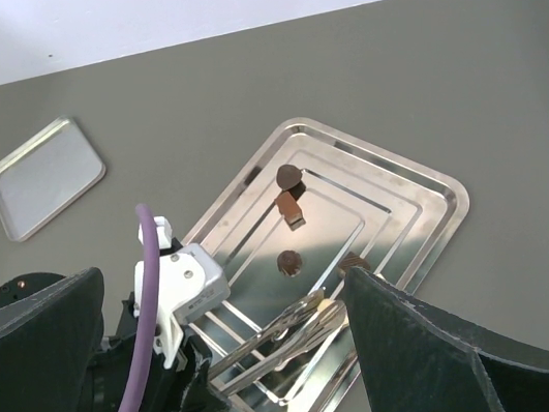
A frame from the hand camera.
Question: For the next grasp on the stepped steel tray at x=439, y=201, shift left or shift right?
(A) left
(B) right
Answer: B

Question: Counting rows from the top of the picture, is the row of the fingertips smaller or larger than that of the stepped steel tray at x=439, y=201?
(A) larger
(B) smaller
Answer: A

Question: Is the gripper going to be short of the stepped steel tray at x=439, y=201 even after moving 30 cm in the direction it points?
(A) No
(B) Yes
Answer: A

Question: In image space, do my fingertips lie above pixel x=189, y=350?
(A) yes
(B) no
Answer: A

